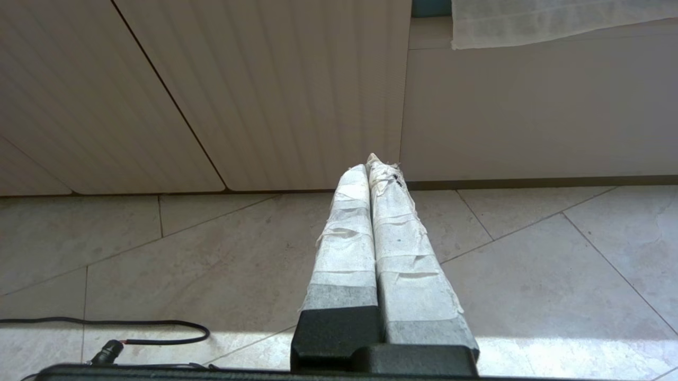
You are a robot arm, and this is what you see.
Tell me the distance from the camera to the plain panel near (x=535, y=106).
I'd say 62.6 cm.

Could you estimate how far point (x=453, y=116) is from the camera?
It's 65.1 cm away.

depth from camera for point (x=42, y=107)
I'd estimate 64.1 cm.

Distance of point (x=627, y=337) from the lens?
Approximately 64.8 cm.

